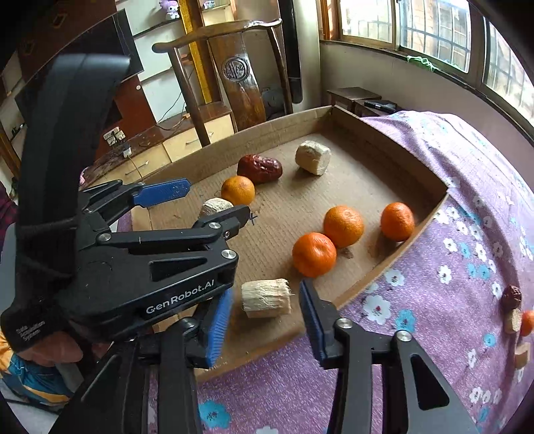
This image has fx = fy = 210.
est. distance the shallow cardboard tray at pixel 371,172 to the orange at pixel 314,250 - 148mm
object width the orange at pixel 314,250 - 33mm
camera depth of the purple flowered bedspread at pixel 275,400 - 112mm
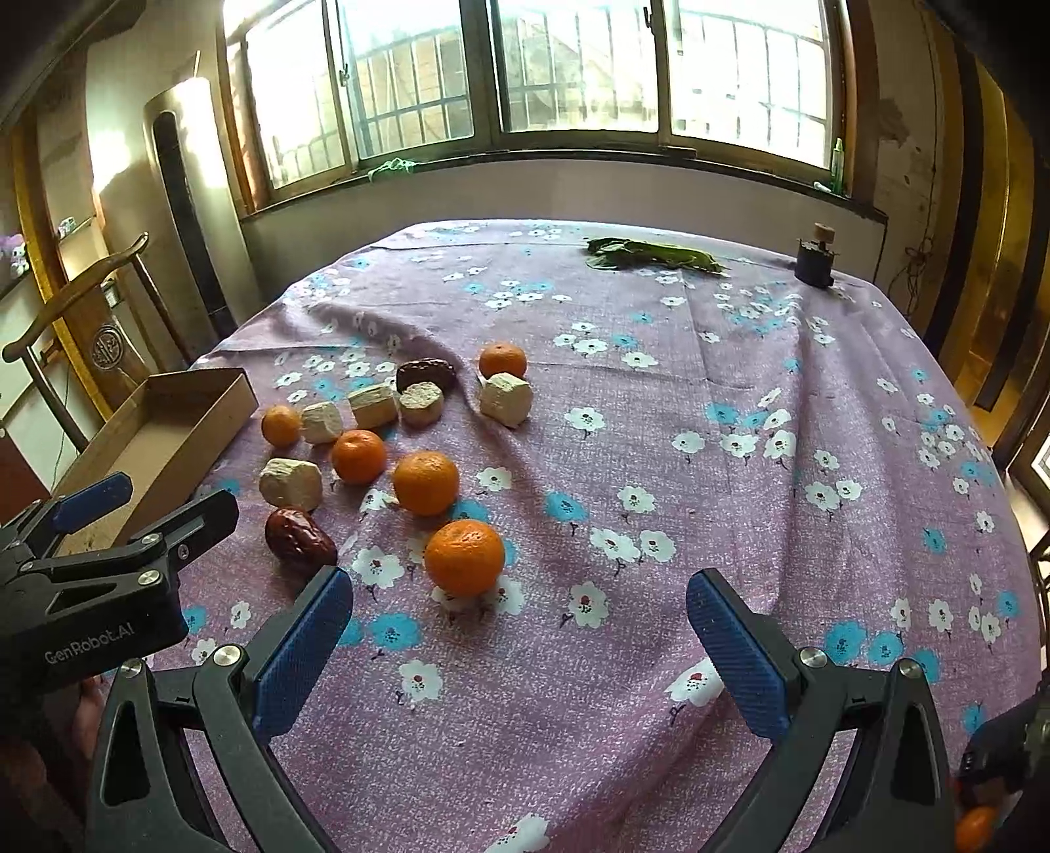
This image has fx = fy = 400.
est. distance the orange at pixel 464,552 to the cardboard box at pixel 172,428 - 356mm
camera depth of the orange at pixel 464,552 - 166mm
